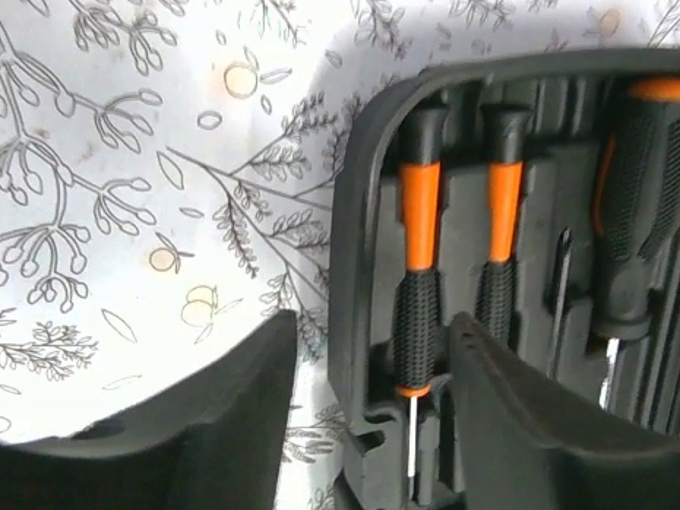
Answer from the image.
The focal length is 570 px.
Q: The thicker black-handled driver near (650, 155) would vanish from the frame earliest under a pan in which direction, right or left?
A: left
Q: Was the camera aimed too far right to have the thicker black-handled driver near (650, 155) centred?
A: no
